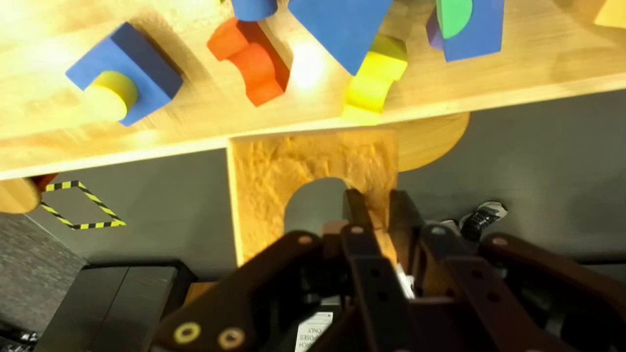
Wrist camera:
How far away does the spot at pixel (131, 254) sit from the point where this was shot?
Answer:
Its depth is about 9 ft.
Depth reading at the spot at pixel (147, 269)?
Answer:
Roughly 9 ft.
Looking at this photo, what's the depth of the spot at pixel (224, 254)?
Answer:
The camera is 8 ft from the spot at pixel (224, 254).
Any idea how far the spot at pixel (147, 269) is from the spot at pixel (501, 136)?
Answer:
They're about 8 ft apart.
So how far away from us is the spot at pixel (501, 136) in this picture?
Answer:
Close to 5 ft.
